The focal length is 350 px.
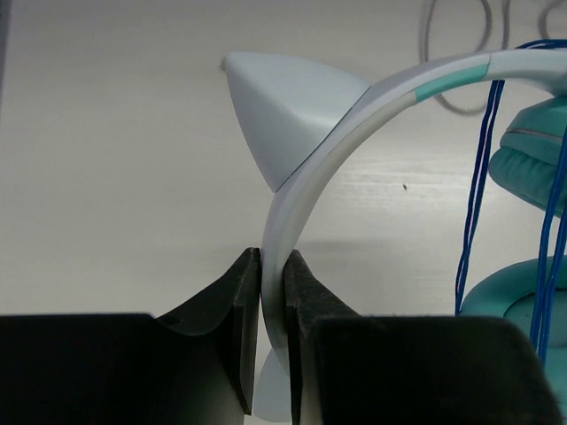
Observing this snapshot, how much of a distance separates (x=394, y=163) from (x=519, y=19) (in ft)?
0.695

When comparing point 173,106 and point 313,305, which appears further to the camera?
point 173,106

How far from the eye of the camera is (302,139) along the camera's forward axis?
109 mm

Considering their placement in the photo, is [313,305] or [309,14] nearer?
[313,305]

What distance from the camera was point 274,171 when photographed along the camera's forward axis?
11.9 centimetres

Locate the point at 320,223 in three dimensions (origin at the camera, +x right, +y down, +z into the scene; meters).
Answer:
(0.036, 0.006, 0.364)

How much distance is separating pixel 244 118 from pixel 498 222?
13.01 inches

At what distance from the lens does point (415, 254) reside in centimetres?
35.4

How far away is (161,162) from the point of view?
384 millimetres

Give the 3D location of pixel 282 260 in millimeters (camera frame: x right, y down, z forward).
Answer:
(-1, 15, 120)

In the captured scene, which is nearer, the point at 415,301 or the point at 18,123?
the point at 415,301

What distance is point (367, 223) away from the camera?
36.1 cm

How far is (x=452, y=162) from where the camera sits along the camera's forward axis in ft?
1.187

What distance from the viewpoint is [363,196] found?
364 mm

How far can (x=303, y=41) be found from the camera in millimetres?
389

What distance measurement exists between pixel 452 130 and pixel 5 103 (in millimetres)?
512

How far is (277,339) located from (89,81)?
0.412 m

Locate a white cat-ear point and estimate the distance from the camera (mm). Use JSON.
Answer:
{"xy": [288, 111], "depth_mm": 108}
